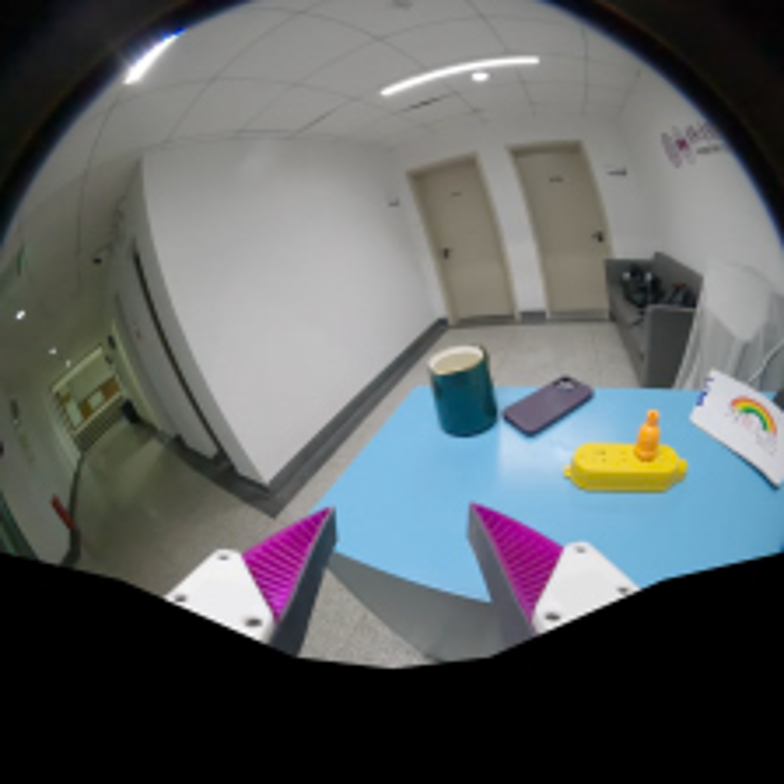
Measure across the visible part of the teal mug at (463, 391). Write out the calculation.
Actual size ≈ 8.5 cm
Edges: (436, 396), (492, 386)
Apparent size = √((492 - 436)² + (396 - 386)²) = 57 px
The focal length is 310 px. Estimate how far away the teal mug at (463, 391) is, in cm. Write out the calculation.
Depth = focal length · actual size / apparent size = 310 · 8.5 / 57 = 46.2 cm
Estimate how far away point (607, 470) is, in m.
0.28
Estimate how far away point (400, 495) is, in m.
0.41
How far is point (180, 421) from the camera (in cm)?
233.8
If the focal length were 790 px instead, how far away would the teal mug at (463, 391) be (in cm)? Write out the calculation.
Depth = focal length · actual size / apparent size = 790 · 8.5 / 57 = 117.8 cm
